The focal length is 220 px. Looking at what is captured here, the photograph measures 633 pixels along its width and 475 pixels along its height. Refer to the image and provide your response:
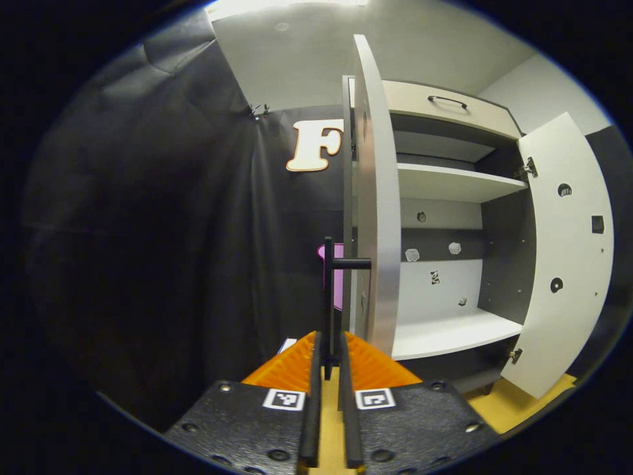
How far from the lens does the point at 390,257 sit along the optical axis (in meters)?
0.127

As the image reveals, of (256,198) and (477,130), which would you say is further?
(256,198)

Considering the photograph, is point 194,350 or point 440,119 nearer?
point 440,119

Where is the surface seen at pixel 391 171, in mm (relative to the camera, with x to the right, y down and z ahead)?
(50, -51, 129)

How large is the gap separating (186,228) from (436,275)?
2.699ft

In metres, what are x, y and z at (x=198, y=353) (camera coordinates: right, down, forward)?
(-0.380, 0.405, 0.489)

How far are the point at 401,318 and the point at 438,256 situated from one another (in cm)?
28.4

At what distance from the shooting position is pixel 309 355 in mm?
105

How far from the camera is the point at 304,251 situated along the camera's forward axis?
0.856 meters

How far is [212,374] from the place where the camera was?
1.690 feet

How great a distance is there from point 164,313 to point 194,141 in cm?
52.9

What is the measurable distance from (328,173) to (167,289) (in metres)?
0.757

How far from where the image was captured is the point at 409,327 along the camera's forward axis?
562mm

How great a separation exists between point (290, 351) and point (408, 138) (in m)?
0.661

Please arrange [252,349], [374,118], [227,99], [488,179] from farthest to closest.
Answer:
[252,349], [227,99], [488,179], [374,118]

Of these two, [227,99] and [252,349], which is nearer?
[227,99]

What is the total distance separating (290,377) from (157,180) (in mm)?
508

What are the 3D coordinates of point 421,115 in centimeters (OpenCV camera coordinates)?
(24.3, -33.5, 38.0)

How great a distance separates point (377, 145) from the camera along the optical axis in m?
0.131

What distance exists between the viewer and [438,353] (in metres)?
0.372

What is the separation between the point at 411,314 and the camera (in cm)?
65.7

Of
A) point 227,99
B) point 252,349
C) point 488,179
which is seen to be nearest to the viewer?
point 488,179

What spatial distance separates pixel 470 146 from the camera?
48.2 cm
